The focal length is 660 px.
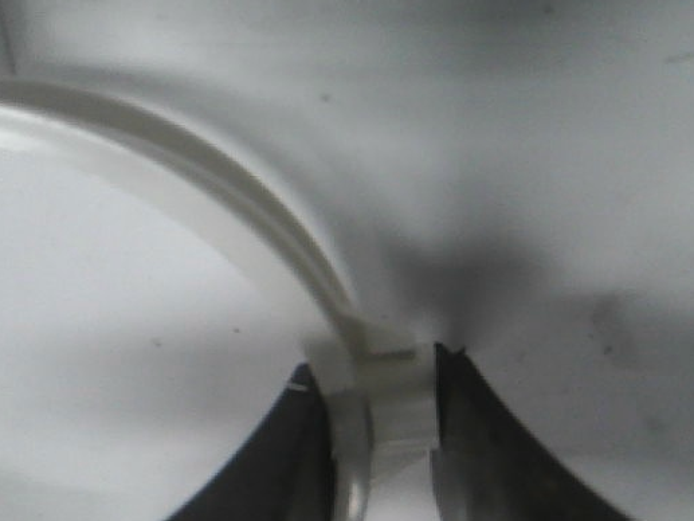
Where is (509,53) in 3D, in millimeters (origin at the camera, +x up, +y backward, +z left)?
(37, -115, -29)

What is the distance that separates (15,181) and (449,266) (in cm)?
8.4

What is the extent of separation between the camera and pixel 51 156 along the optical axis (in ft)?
0.333

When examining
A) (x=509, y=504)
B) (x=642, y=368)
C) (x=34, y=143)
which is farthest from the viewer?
(x=642, y=368)

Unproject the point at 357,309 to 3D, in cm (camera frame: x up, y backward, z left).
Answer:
(-1.0, -13.2, -0.2)

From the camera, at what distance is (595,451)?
0.457ft

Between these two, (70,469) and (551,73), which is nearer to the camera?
(551,73)

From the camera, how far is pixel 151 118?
0.115 m

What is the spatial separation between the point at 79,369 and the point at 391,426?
0.069m

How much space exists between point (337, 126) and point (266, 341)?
0.046 meters

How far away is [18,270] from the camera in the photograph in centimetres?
13.5

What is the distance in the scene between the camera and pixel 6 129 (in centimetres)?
10.0

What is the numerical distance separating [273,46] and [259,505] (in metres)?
0.078

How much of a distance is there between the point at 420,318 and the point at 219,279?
0.041 metres

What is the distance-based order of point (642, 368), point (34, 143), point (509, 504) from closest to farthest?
point (509, 504) < point (34, 143) < point (642, 368)

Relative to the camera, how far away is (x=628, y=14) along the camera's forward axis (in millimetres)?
112

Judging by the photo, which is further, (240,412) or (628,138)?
(240,412)

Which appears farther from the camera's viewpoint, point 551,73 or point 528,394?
point 528,394

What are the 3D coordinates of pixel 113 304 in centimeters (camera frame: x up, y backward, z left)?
(-0.9, -13.6, 4.7)

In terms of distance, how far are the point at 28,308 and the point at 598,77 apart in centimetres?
11.8

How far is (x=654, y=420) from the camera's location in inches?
5.36

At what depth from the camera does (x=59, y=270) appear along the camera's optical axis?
0.440 ft

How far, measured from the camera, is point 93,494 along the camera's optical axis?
0.494 ft
